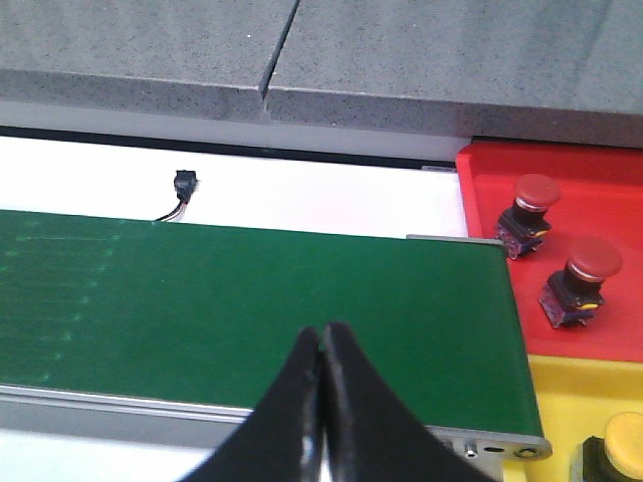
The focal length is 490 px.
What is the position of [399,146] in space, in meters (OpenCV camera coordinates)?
(0.090, -0.093, 0.550)

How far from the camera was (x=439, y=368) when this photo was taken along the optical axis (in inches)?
12.52

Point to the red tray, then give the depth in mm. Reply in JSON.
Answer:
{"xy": [481, 171], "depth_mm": 546}

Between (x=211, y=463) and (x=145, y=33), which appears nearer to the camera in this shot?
(x=211, y=463)

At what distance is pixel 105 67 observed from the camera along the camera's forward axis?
0.518 meters

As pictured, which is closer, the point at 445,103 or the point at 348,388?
the point at 348,388

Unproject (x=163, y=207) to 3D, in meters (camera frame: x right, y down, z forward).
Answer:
(-0.161, -0.023, 0.515)

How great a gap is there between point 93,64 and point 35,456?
0.377 m

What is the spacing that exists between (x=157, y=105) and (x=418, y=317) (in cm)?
35.9

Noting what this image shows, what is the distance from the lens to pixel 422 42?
567 mm

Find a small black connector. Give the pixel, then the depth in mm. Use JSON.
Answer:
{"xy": [184, 185], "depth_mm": 519}

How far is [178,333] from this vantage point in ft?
1.090

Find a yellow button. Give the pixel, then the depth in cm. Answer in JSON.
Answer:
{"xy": [623, 438], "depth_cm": 28.0}

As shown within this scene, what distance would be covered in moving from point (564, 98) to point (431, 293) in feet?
0.885

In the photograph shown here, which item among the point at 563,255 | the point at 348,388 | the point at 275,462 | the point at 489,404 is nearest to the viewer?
the point at 275,462

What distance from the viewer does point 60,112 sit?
56.8 cm

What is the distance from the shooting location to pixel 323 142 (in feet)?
1.830

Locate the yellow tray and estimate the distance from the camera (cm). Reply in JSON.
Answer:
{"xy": [564, 393], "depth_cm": 37.5}

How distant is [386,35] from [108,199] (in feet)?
1.187

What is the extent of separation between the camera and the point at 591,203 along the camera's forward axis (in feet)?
1.705

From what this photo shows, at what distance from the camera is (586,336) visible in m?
0.408
